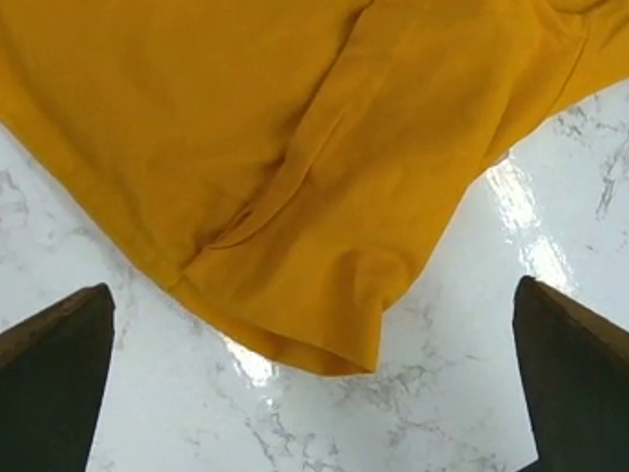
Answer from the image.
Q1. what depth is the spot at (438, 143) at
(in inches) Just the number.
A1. 10.5

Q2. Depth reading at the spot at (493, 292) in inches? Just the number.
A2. 12.3

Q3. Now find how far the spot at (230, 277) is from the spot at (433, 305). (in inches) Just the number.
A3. 3.6

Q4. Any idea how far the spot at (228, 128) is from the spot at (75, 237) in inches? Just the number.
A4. 2.9

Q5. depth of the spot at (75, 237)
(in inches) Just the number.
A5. 11.0

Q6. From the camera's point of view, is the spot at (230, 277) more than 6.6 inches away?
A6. Yes.

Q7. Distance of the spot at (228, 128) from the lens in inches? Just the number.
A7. 10.7

